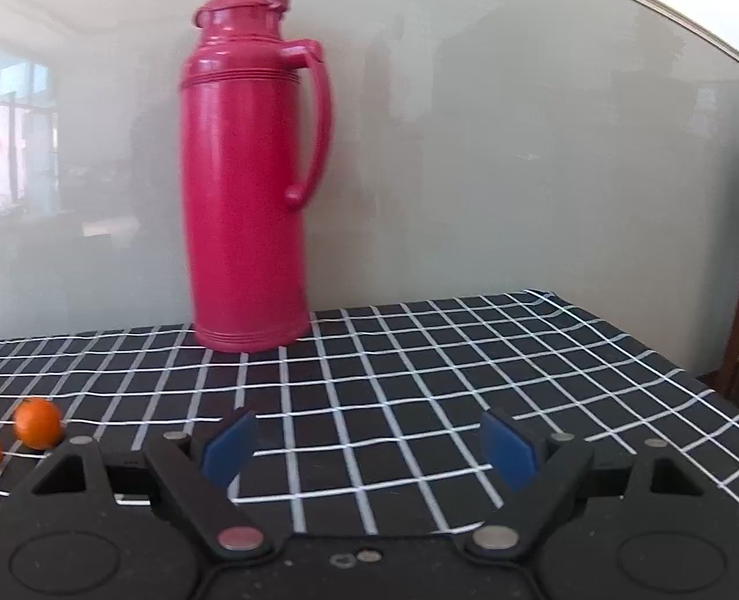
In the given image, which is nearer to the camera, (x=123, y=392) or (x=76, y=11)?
(x=123, y=392)

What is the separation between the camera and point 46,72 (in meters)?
0.38

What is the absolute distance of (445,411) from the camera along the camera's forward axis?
32.3 cm

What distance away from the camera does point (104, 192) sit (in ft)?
1.48

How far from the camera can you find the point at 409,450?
0.917ft

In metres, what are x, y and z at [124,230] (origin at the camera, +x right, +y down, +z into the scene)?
(-0.304, -0.088, 0.471)

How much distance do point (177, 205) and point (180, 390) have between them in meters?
0.24

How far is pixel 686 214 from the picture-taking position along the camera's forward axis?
0.67 metres

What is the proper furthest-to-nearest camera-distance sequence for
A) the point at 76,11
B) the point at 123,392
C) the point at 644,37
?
the point at 644,37, the point at 76,11, the point at 123,392

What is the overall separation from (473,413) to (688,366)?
80.8 cm

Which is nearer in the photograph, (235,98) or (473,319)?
(235,98)

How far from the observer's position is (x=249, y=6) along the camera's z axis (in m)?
0.34

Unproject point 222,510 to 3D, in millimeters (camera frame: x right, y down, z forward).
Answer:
(-24, 34, 62)

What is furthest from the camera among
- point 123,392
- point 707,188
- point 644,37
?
point 707,188

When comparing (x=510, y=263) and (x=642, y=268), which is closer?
(x=510, y=263)

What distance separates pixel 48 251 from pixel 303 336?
366 mm

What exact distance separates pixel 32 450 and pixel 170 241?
0.31 metres

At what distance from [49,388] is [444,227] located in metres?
0.51

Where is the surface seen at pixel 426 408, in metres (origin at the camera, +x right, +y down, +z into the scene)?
(0.044, 0.085, 0.328)

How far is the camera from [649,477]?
68mm

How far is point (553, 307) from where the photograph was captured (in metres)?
0.53

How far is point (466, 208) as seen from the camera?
0.56 meters

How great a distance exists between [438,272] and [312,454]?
14.15 inches
